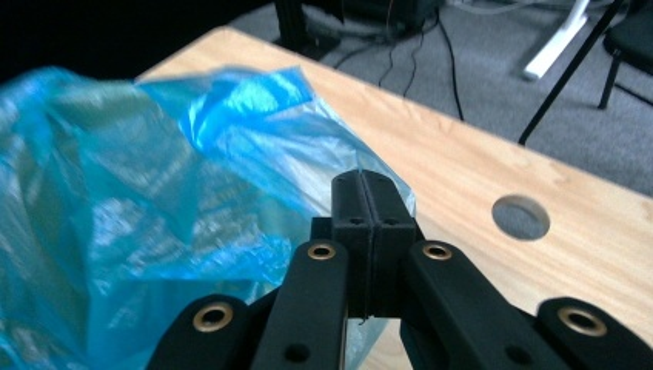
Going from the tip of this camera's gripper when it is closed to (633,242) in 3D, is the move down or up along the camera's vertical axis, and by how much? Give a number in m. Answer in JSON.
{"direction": "down", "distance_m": 0.044}

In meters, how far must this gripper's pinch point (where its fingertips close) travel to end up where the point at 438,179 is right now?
0.261

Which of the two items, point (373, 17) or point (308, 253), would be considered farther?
point (373, 17)

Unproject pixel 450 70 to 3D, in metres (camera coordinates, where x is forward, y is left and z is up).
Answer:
(1.385, -0.517, 0.475)

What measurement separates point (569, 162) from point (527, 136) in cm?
17.4

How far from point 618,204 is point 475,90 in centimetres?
110.5

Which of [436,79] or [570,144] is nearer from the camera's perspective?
[570,144]

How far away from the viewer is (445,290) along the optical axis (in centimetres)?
6.0

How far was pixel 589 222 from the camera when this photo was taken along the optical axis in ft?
0.995

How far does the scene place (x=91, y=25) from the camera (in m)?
1.120

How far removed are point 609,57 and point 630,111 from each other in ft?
1.038

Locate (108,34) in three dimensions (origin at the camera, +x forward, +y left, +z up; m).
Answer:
(1.171, 0.766, 0.528)

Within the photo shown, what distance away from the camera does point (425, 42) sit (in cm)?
151.7

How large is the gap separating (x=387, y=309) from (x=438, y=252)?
0.065ft

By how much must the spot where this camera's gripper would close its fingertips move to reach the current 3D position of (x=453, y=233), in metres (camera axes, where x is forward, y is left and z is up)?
(0.200, -0.110, -0.039)

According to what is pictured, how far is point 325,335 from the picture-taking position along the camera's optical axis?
51mm

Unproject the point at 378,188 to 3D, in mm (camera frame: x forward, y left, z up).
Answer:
(98, -15, -1)

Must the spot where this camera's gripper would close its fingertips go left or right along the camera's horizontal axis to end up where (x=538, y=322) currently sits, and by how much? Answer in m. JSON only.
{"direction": "right", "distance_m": 0.027}

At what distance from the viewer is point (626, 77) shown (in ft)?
3.957

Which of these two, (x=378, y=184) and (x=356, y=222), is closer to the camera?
(x=356, y=222)

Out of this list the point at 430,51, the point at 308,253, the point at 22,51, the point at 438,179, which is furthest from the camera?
the point at 430,51

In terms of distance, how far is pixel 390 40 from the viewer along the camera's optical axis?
153.8cm

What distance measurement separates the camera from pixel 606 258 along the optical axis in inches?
11.13

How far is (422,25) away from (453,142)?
4.687 ft

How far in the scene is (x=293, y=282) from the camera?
0.205 feet

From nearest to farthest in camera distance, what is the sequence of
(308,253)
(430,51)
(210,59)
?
(308,253) < (210,59) < (430,51)

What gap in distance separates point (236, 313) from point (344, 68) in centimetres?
152.0
